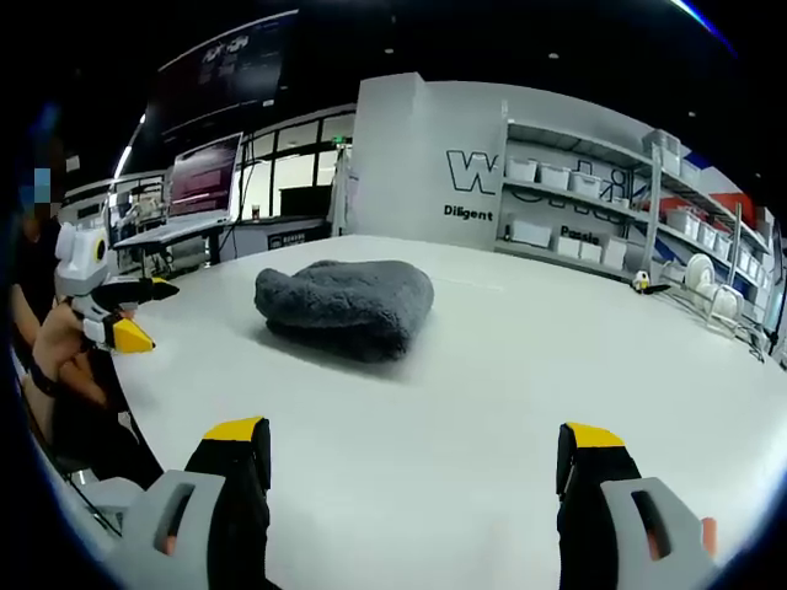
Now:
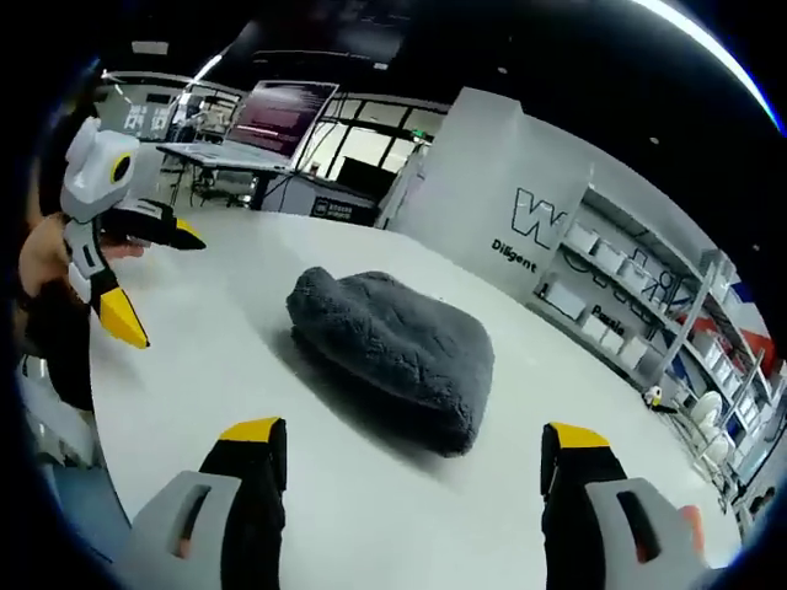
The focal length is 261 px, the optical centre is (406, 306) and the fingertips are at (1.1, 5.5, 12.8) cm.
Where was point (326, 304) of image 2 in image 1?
[276, 287]
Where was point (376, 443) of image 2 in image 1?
[342, 369]
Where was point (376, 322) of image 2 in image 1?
[313, 284]
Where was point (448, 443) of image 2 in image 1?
[389, 346]
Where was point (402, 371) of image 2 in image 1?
[336, 305]
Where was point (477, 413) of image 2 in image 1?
[406, 316]
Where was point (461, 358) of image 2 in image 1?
[383, 283]
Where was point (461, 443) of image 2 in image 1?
[399, 342]
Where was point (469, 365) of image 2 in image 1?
[390, 286]
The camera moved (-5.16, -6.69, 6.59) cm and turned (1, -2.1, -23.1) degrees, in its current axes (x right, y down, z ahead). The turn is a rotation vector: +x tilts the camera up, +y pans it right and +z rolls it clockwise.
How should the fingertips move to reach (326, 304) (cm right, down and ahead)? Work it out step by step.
Match in image 1: (276, 287)
Lens distortion: too large to triangulate
Estimated depth ~ 19.9 cm
Right of the camera ~ -6.3 cm
Down from the camera ~ -0.1 cm
From the fingertips = (right, down, depth) - fingertips = (-6.3, -0.1, 19.9) - (1.1, 5.5, 12.8) = (-7.4, -5.6, 7.1) cm
Would the fingertips close on that exact spot? no
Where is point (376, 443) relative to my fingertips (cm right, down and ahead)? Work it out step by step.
Match in image 1: (342, 369)
Lens distortion: too large to triangulate
Estimated depth ~ 18.2 cm
Right of the camera ~ -2.3 cm
Down from the camera ~ 10.7 cm
From the fingertips = (right, down, depth) - fingertips = (-2.3, 10.7, 18.2) - (1.1, 5.5, 12.8) = (-3.4, 5.2, 5.4) cm
Would the fingertips close on that exact spot? no
